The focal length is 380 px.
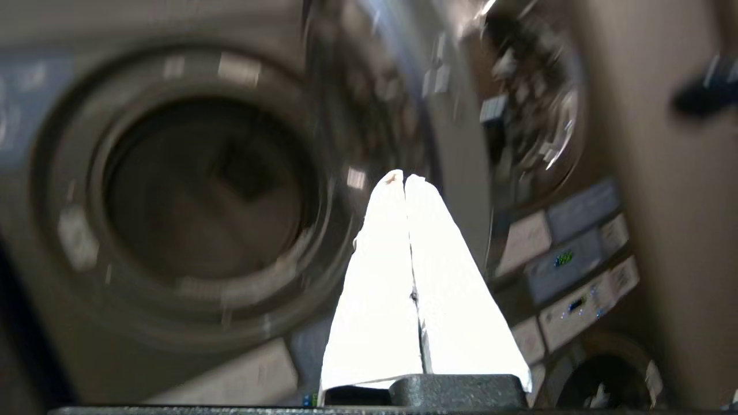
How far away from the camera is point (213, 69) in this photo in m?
0.700

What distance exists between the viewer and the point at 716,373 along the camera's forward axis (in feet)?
4.083

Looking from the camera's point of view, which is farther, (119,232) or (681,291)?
(681,291)

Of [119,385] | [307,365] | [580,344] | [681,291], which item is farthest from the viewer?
[681,291]

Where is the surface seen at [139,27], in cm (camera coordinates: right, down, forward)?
(-39.9, -31.8, 65.4)

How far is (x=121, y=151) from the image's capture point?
65.2 centimetres

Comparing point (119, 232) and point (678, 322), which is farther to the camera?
point (678, 322)

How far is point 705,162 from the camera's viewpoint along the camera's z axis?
113.8 cm

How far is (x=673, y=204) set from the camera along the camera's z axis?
1.141 metres

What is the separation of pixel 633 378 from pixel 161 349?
4.137 ft

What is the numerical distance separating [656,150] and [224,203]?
1185 millimetres

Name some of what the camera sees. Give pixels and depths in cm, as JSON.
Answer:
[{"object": "open drum", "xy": [201, 190], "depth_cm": 71.4}]

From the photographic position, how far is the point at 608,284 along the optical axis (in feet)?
3.464

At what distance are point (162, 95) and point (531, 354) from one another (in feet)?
3.282

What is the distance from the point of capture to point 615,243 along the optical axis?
1073 mm

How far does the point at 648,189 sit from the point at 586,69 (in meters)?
0.411

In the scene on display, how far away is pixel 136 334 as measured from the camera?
2.107ft

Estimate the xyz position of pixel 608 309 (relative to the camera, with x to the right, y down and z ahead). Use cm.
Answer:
(66.7, 27.4, 105.6)
